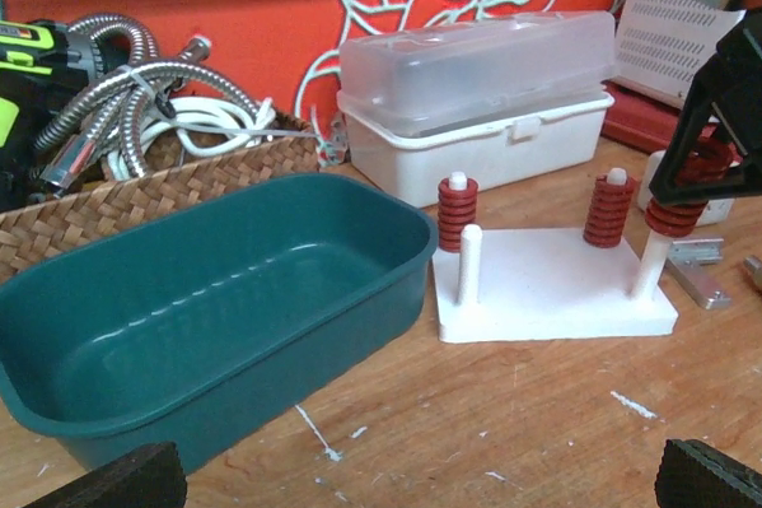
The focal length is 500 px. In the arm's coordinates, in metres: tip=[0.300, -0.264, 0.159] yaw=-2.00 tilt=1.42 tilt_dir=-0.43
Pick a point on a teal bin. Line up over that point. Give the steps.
Teal bin: at (185, 329)
Spot straight below the gripper: below the picture
Gap right in the picture: about -0.162 m
Gap up in the picture: about 0.202 m
Picture right, in the arm's axes = (cos(yaw), sin(yaw)) = (cos(-2.00), sin(-2.00)) = (-0.416, -0.909)
Picture up, in the arm's axes = (-sin(yaw), cos(yaw)) = (0.909, -0.416)
Move = gap right * picture right + gap up * picture up = -0.162 * (-0.416, -0.909) + 0.202 * (0.909, -0.416) = (0.251, 0.063) m
Goal = tip + move = (0.300, -0.264) + (0.251, 0.063) = (0.551, -0.201) m
Distance to move = sqrt(0.251^2 + 0.063^2) = 0.259 m
Already lined up (within 0.02 m)? 0.259 >= 0.02, so no
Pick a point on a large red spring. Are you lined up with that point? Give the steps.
Large red spring: at (707, 163)
Spot straight below the gripper: below the picture
Gap right in the picture: about 0.152 m
Gap up in the picture: about 0.196 m
Picture right, in the arm's axes = (cos(yaw), sin(yaw)) = (cos(-2.00), sin(-2.00)) = (-0.416, -0.909)
Picture up, in the arm's axes = (-sin(yaw), cos(yaw)) = (0.909, -0.416)
Move = gap right * picture right + gap up * picture up = 0.152 * (-0.416, -0.909) + 0.196 * (0.909, -0.416) = (0.115, -0.220) m
Goal = tip + move = (0.300, -0.264) + (0.115, -0.220) = (0.415, -0.484) m
Distance to move = sqrt(0.115^2 + (-0.220)^2) = 0.248 m
Lined up (within 0.02 m)? 0.248 >= 0.02, so no
